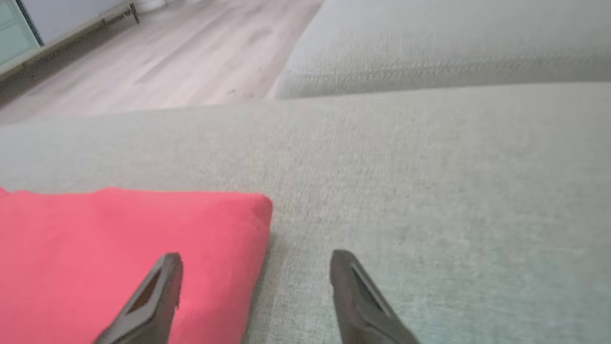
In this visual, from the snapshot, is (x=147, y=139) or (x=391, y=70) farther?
(x=391, y=70)

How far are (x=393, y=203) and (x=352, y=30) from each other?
0.392m

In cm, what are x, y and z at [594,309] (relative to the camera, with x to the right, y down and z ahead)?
(9.7, 4.6, 12.9)

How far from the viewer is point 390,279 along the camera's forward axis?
14.7 cm

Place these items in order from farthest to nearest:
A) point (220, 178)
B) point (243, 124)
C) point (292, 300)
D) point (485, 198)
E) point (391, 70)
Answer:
1. point (391, 70)
2. point (243, 124)
3. point (220, 178)
4. point (485, 198)
5. point (292, 300)

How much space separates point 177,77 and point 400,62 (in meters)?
1.356

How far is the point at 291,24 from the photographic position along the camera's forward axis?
6.428 ft

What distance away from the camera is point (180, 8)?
2.868 metres

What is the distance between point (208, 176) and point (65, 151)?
0.172 meters

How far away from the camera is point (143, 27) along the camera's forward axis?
2562mm

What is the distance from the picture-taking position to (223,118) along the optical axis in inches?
12.40

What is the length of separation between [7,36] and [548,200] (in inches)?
93.46

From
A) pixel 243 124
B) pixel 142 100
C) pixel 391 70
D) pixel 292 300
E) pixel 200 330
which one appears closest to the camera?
pixel 200 330

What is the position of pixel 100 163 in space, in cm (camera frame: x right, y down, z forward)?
(-15.8, -0.8, 27.2)

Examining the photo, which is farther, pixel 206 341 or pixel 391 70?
pixel 391 70

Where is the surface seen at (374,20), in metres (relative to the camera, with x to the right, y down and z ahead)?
(0.086, -0.192, 0.531)

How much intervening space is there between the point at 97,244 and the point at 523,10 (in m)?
0.504

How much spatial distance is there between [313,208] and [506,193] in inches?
3.43

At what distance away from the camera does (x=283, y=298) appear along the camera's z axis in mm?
145

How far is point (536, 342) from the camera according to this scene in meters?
0.121

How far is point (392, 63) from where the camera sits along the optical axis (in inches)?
18.21

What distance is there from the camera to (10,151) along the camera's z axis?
0.336m
